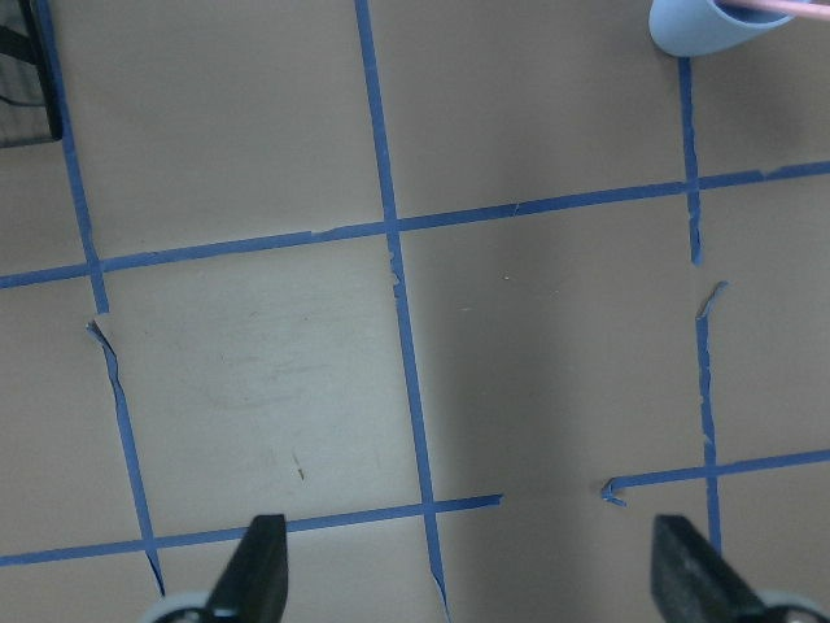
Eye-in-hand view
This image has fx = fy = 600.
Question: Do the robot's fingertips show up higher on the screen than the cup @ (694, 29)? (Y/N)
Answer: N.

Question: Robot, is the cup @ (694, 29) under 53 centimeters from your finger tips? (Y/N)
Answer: Y.

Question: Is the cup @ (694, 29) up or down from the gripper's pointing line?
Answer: Up.

